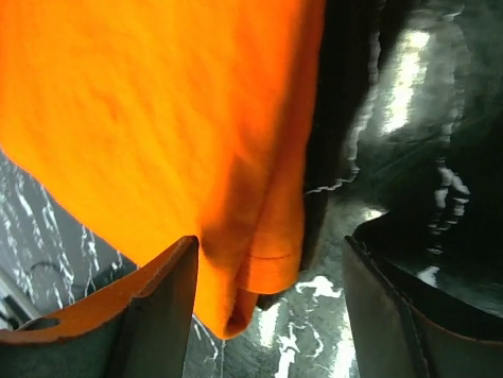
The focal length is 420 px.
Q: Can you see if the orange t-shirt at column 150, row 58 is left of the fingertips? True or false?
A: True
Q: Approach-axis distance from fingertips to the orange t-shirt at column 150, row 58, please. No need to be exact.
A: Approximately 4 cm
